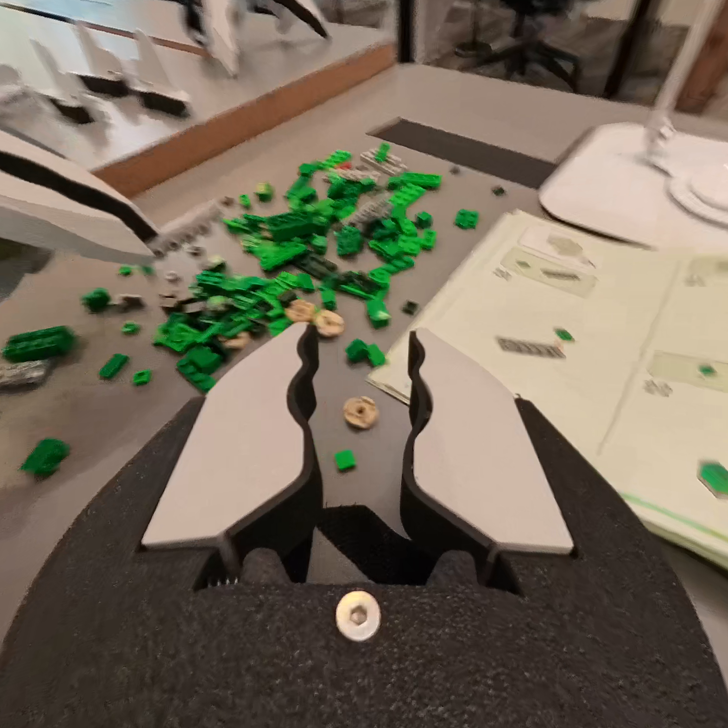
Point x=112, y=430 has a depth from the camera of 19 centimetres.
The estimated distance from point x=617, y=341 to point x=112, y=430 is 26 centimetres.
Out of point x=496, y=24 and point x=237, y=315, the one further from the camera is point x=496, y=24.
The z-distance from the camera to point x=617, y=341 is 19 centimetres.
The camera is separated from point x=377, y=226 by 27 centimetres.
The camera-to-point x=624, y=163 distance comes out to 30 centimetres.
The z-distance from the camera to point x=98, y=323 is 24 centimetres.
